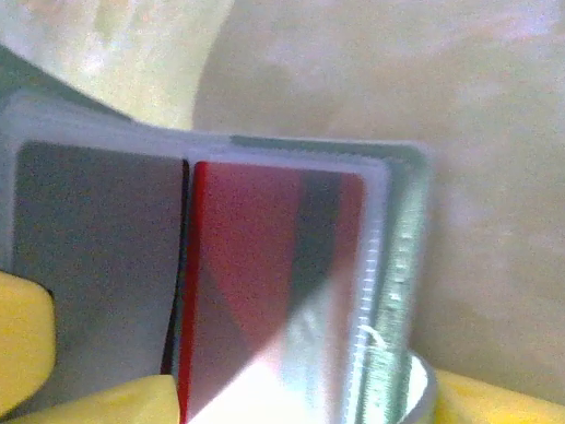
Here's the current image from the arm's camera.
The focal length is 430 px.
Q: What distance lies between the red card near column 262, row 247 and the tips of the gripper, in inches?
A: 1.5 inches
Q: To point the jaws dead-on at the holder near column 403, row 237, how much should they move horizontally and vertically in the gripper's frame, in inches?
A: right by 1.0 inches, up by 1.2 inches
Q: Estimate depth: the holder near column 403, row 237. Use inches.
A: 3.7 inches
